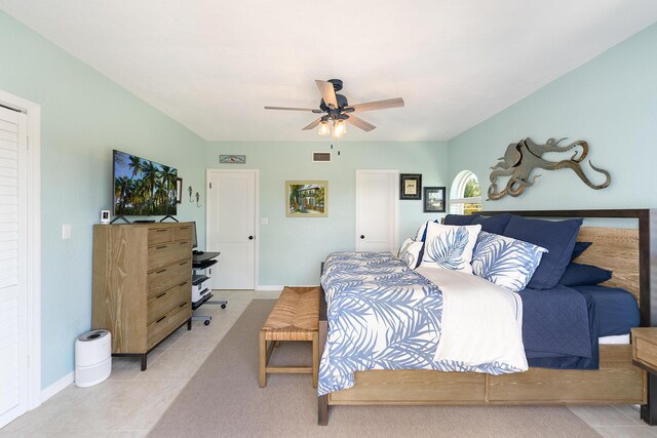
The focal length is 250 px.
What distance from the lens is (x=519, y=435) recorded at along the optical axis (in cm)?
148

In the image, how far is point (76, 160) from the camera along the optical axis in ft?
6.59

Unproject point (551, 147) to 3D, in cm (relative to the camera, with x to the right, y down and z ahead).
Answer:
(203, -65, 230)

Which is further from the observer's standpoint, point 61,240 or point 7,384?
point 61,240

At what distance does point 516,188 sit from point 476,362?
2.08m

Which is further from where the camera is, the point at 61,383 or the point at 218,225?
the point at 218,225

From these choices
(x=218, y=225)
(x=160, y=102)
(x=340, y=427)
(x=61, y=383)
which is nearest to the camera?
(x=340, y=427)

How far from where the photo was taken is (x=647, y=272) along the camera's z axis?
1598 millimetres

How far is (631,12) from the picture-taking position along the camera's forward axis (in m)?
1.53

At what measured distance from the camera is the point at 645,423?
5.08ft

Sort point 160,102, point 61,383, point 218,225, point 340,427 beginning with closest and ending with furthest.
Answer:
point 340,427 < point 61,383 < point 160,102 < point 218,225

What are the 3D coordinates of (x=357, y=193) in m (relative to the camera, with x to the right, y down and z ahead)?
(0.49, -0.43, 4.27)

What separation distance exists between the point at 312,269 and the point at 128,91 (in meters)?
3.26

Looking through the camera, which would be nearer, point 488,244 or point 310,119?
point 488,244

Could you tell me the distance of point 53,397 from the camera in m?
1.79

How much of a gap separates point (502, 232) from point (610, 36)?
1536 millimetres

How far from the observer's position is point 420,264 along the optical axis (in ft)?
8.11

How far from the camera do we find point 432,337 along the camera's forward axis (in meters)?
1.55

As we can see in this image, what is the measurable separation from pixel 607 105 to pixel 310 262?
3.73 meters

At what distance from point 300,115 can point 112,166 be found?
6.45 ft

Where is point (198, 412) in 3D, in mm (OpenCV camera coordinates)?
(-850, 1271, 1658)

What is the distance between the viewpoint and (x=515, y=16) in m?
1.56

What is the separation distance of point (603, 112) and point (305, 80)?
2358mm
